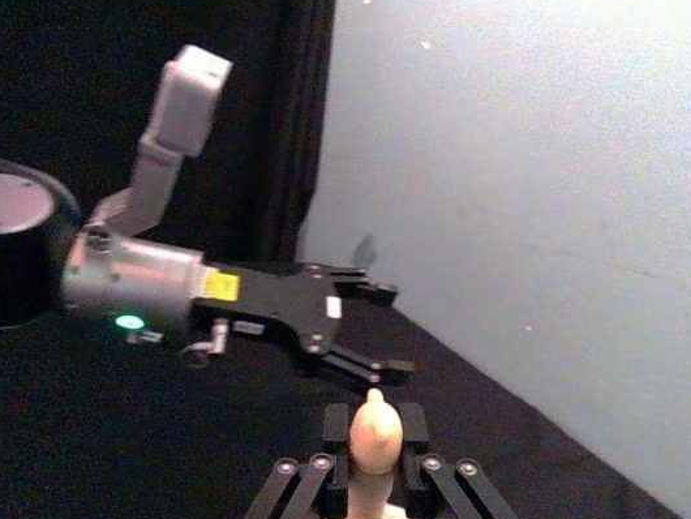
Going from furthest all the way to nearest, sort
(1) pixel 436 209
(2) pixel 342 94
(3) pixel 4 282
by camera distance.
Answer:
(2) pixel 342 94 → (1) pixel 436 209 → (3) pixel 4 282

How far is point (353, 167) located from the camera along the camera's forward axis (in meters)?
0.867

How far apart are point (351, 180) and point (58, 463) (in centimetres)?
62.6

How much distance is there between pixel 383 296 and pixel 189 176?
2.107ft

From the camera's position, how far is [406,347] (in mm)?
639

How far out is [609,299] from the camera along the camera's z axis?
480mm

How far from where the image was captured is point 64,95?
0.802m

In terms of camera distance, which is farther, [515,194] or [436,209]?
[436,209]

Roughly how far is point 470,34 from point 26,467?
2.071 feet

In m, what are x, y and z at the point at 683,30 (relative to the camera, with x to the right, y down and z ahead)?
(0.284, -0.192, 0.424)

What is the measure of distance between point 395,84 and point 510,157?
0.263 meters

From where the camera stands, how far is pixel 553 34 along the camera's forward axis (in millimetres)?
533

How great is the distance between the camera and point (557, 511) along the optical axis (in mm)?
394

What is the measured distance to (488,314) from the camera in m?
0.612

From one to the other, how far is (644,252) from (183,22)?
76.8 centimetres

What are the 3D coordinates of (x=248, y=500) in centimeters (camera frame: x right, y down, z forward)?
(-6.7, 16.6, 35.4)

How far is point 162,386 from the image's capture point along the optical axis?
0.464m

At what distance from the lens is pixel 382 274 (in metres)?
0.799

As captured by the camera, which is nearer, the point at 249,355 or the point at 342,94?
the point at 249,355

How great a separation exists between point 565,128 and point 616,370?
245mm

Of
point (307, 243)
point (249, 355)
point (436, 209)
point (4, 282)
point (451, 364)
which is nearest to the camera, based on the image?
point (4, 282)

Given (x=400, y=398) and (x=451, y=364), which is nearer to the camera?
(x=400, y=398)

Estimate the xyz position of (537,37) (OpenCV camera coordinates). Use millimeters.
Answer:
(208, -241, 549)
